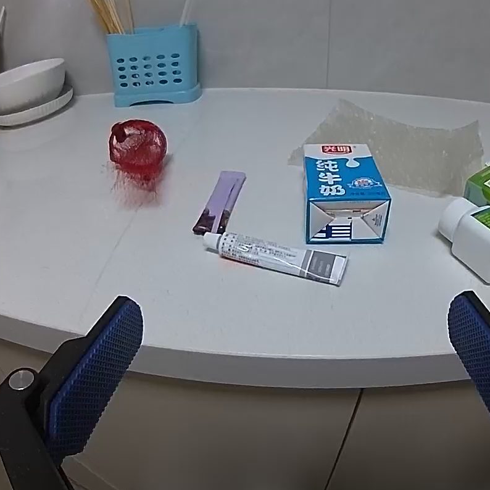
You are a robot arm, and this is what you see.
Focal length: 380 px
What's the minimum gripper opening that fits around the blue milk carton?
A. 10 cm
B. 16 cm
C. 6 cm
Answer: C.
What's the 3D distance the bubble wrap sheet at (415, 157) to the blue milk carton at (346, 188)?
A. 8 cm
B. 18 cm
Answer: B.
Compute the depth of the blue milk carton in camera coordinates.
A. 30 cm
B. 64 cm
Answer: A.
